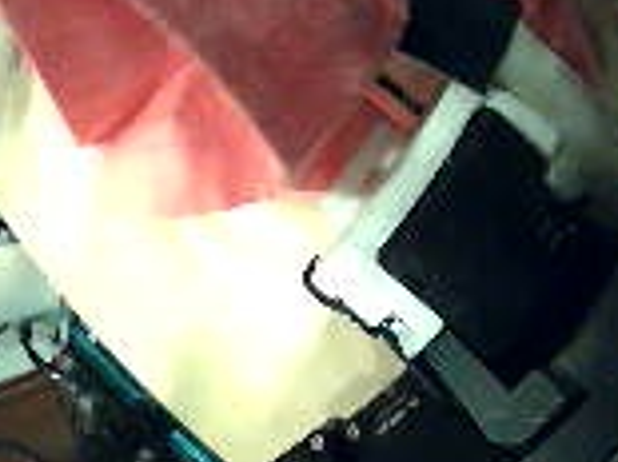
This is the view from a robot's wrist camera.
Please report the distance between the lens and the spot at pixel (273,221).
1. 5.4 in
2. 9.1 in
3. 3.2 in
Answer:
1
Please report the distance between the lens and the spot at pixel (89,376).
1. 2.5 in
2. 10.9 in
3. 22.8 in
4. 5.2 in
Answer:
2
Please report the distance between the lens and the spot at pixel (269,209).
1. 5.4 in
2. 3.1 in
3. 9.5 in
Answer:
1
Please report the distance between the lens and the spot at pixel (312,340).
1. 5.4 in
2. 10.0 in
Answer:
1
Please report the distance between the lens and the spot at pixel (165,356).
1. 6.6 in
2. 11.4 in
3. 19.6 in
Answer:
1
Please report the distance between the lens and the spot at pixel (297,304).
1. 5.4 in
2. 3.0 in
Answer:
1
